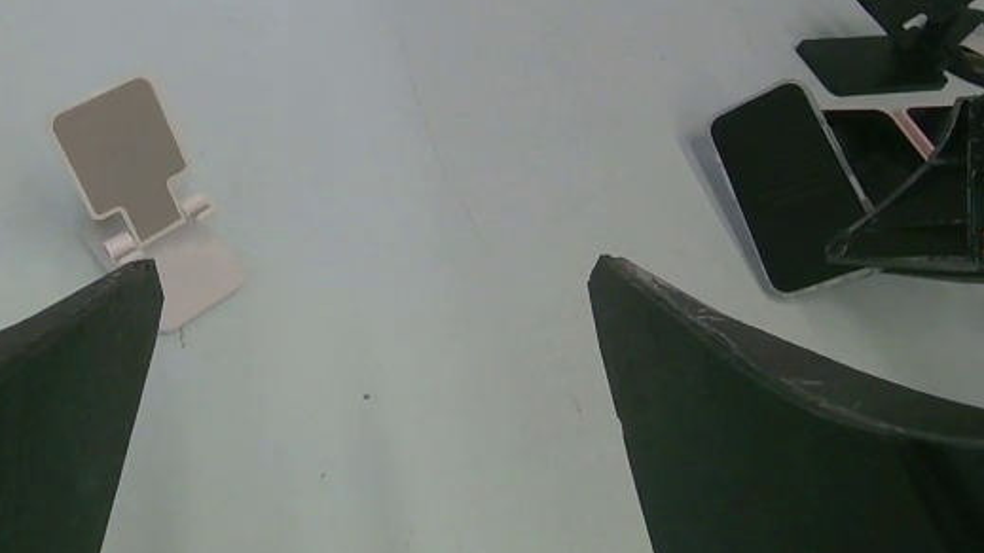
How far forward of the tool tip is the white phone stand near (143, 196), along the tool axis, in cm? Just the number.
18.6
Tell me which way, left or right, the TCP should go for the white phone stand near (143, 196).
left
